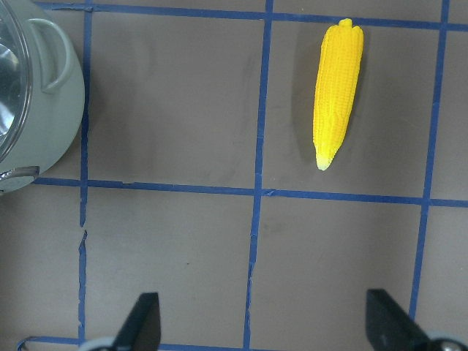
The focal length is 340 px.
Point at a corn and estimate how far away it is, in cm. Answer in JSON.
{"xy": [344, 39], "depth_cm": 40.7}
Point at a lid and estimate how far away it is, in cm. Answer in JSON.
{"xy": [10, 69], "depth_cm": 41.6}
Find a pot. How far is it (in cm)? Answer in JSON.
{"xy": [41, 74], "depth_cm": 33.8}
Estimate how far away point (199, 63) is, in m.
0.455
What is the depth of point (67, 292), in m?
0.490
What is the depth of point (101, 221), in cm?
47.9
